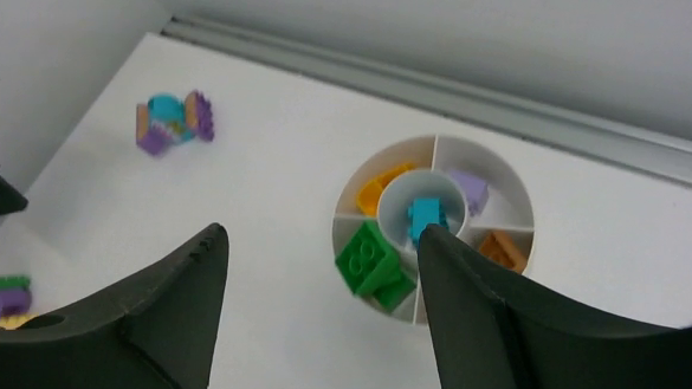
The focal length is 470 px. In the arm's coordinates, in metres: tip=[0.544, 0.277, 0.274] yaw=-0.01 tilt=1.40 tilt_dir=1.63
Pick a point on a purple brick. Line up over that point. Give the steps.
Purple brick: pixel (473, 187)
Going straight down, the gripper lands at: (438, 361)
Offset right in the image ≈ 0.051 m
Offset up in the image ≈ 0.113 m
Image right, in the arm's axes = (cos(yaw), sin(yaw)) = (cos(-0.01), sin(-0.01)) = (1.000, -0.010)
Image up, in the arm's axes = (-sin(yaw), cos(yaw)) = (0.010, 1.000)
Move = offset right × image right + offset up × image up = 0.051 × (1.000, -0.010) + 0.113 × (0.010, 1.000) = (0.052, 0.112) m
New position = tip + move = (0.544, 0.277) + (0.052, 0.112) = (0.596, 0.389) m
Length of the move = √(0.052² + 0.112²) = 0.123 m
Lined up before moving (within 0.02 m)? 0.123 ≥ 0.02, so no
